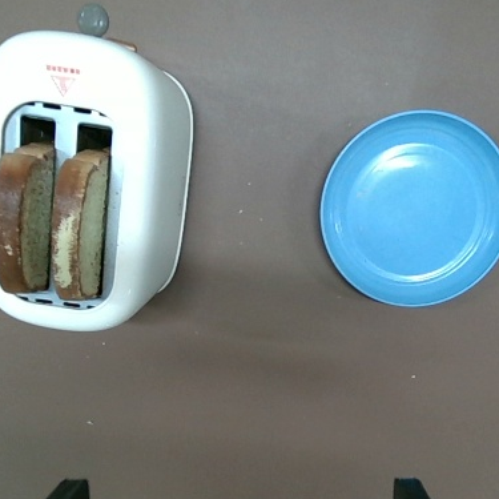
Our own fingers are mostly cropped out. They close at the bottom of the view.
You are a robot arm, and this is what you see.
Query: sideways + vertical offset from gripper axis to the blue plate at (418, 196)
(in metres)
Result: Right 0.157 metres, then up 0.131 metres
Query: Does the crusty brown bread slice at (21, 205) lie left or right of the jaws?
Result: Left
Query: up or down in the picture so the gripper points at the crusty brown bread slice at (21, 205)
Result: Up
